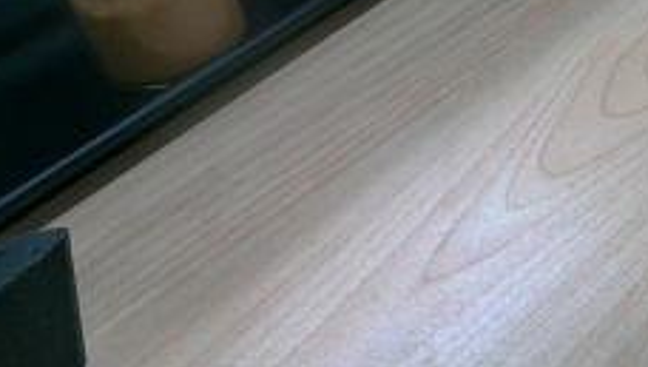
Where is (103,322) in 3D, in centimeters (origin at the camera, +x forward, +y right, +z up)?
(18.5, -6.7, -4.3)

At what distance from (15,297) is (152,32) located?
19.3 cm

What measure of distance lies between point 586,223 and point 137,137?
0.555ft

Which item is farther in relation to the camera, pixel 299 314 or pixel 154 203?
pixel 154 203

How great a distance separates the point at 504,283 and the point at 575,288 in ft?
0.060

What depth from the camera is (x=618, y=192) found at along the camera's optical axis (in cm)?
18.7

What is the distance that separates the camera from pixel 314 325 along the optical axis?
0.563 feet

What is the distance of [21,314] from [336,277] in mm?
116

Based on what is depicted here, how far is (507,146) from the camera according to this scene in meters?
0.210

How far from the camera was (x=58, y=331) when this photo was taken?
8.3 cm

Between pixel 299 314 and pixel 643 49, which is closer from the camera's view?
pixel 299 314

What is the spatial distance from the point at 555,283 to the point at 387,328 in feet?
0.156

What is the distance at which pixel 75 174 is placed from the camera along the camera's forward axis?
0.775ft

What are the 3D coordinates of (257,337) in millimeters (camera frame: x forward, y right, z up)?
(172, -19, -43)

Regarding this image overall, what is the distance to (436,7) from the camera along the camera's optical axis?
0.937 feet

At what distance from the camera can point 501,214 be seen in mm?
189

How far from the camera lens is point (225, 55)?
0.860 feet

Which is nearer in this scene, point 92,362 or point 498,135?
point 92,362

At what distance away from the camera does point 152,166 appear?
23.8 centimetres

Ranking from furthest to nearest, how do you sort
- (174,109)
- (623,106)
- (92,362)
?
(174,109)
(623,106)
(92,362)

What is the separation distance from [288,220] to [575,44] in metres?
0.135

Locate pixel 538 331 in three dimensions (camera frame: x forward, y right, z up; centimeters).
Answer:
(15.9, 5.5, -3.8)

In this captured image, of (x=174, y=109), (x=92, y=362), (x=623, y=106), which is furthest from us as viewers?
(x=174, y=109)
